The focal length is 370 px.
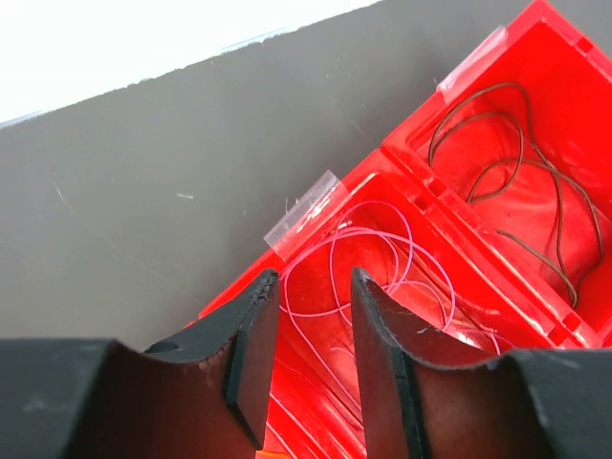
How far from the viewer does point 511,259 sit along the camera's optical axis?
0.17 metres

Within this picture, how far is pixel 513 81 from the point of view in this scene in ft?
0.74

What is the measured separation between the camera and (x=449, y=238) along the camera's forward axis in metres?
0.18

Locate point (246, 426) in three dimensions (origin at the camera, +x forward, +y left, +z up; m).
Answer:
(0.079, 0.014, -0.042)

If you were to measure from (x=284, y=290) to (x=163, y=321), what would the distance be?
84 mm

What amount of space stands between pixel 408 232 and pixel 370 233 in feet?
0.13

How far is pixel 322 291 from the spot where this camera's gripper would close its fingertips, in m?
0.10

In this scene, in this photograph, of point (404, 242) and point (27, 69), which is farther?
point (27, 69)

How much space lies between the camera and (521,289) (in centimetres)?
17.5

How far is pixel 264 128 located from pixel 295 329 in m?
0.14

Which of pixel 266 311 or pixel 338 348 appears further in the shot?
pixel 338 348

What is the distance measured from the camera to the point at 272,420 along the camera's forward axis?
9.31 inches

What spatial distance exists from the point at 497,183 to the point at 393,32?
0.439 feet

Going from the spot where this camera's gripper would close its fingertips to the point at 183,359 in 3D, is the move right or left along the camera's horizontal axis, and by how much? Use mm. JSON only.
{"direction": "left", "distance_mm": 22}

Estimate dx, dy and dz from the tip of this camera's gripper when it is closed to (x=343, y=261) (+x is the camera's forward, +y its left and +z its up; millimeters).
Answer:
(102, -21, -2)

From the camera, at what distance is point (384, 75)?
0.884 ft

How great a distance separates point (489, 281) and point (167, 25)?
0.27 m

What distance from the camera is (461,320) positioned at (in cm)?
24.8

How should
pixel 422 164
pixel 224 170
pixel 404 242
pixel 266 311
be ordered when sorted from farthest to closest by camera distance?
pixel 224 170, pixel 404 242, pixel 422 164, pixel 266 311

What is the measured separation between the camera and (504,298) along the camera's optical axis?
177mm

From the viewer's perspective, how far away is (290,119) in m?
0.26

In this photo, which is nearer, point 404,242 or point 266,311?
point 266,311

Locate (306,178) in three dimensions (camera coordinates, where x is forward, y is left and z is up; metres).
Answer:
(0.259, 0.003, 0.036)

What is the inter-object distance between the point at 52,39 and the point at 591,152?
36.1cm

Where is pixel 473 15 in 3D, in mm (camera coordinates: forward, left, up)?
(276, -122, 160)

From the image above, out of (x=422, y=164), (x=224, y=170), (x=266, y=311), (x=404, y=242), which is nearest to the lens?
(x=266, y=311)

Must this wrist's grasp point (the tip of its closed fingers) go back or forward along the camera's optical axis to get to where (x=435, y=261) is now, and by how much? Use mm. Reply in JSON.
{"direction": "forward", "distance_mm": 73}
